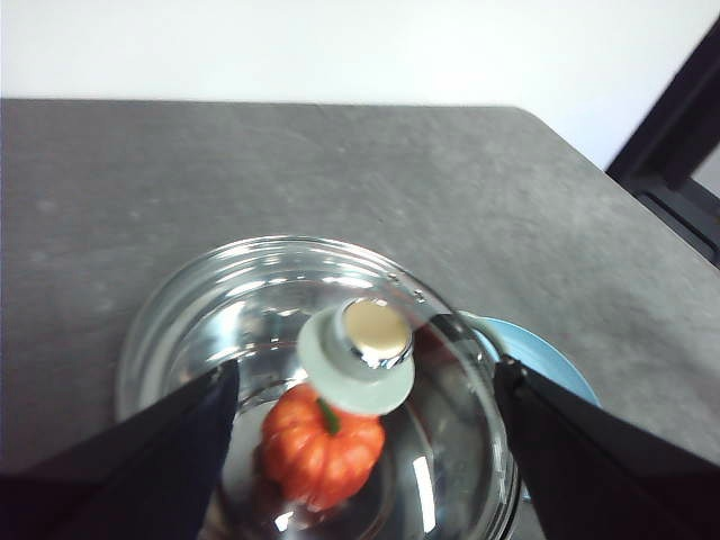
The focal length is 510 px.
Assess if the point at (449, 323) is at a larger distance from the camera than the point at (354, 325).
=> yes
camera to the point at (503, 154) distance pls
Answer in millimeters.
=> 960 millimetres.
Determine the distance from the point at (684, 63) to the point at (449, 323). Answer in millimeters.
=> roughly 1428 millimetres
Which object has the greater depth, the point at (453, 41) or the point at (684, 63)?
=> The point at (684, 63) is farther.
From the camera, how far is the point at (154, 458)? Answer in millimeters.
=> Depth: 89 millimetres.
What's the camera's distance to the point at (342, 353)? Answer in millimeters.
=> 268 millimetres from the camera.
